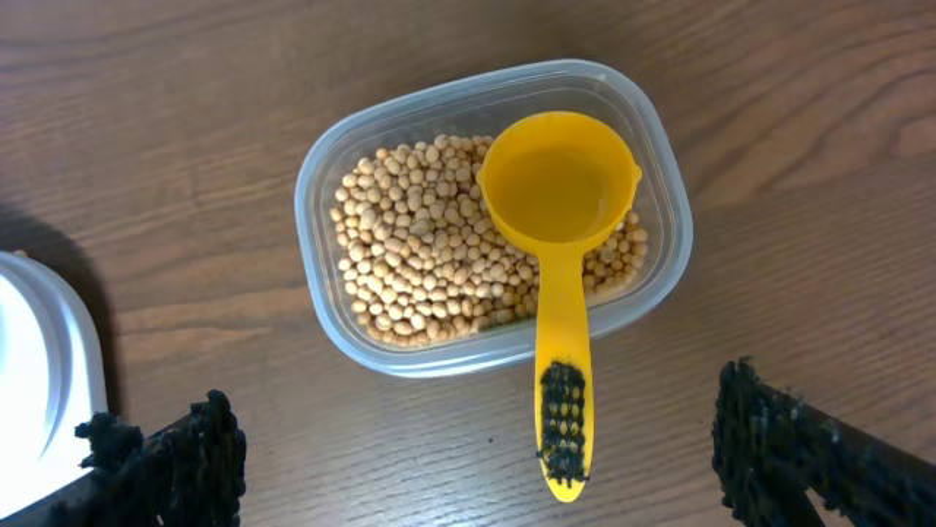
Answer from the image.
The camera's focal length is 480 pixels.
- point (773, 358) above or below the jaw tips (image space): above
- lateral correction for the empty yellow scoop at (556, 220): 39 millimeters right
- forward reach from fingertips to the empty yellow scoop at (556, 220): 123 millimeters
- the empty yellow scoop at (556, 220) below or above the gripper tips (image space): above
